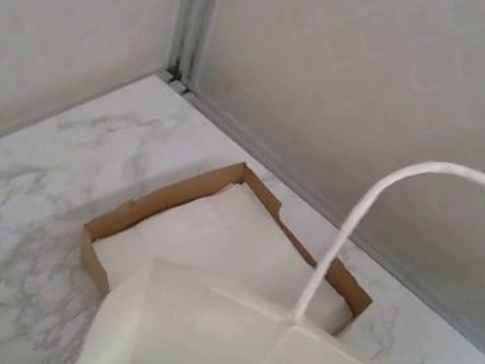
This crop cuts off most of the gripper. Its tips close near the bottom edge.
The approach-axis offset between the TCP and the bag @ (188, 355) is 14.1 cm.
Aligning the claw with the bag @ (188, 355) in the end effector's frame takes 2.7 cm left and 14.4 cm down.
